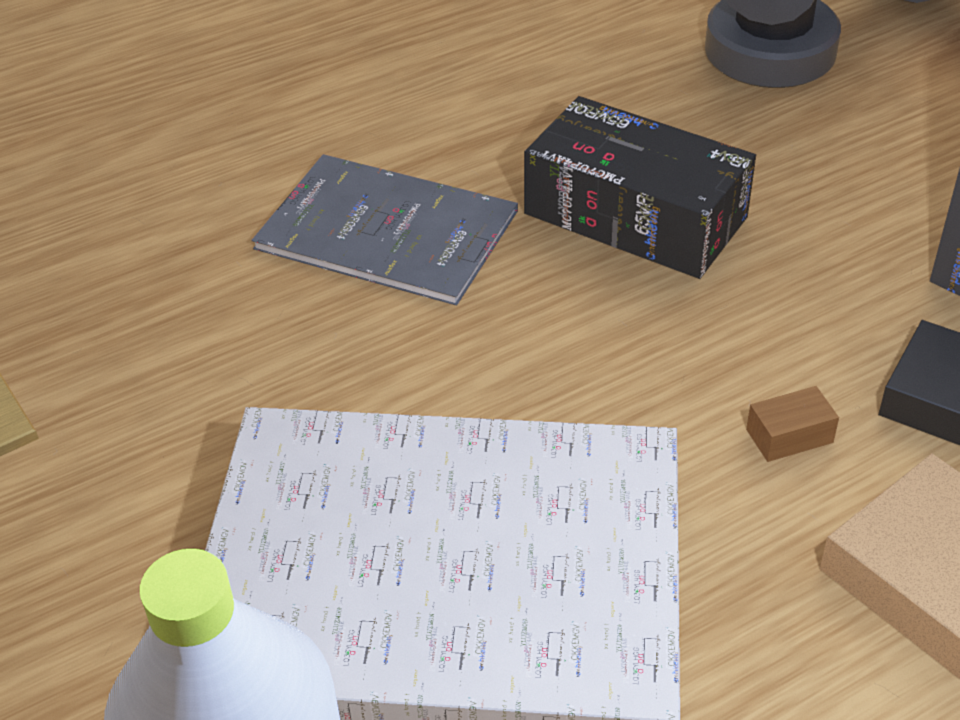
Is the block at <792, 423> nearer the camera than the book at <387, 228>, or is it the reverse?
Answer: block
Which is nearer to us in this shot, the surface at <235, 94> or the box at <638, 185>?
Answer: box at <638, 185>
Find the depth of the surface at <757, 326>. [centimeters]
Answer: 101.6
The surface at <645, 55>: less than 200cm from camera?
Answer: yes
Estimate the real-world distance between the box at <638, 185> and the block at <792, 423>. [centimeters]
Answer: 22.4
The surface at <644, 565> is how far from the camera? [centimeters]
Answer: 80.3
